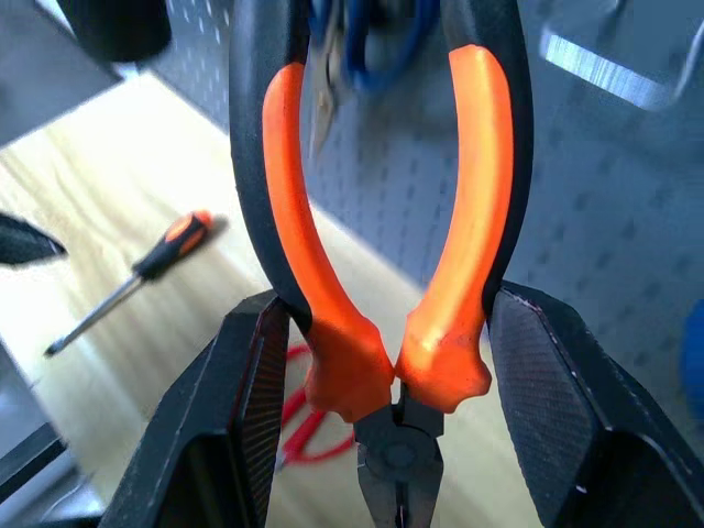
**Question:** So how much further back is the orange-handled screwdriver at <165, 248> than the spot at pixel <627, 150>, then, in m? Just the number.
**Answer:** 0.219

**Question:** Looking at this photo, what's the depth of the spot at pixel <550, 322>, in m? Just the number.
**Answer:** 0.074

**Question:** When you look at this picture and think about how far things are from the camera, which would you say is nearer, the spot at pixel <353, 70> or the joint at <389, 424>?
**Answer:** joint at <389, 424>

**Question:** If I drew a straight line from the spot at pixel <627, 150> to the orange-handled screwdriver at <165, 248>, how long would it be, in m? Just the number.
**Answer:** 0.362

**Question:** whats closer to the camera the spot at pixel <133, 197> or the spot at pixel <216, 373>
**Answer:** spot at pixel <216, 373>

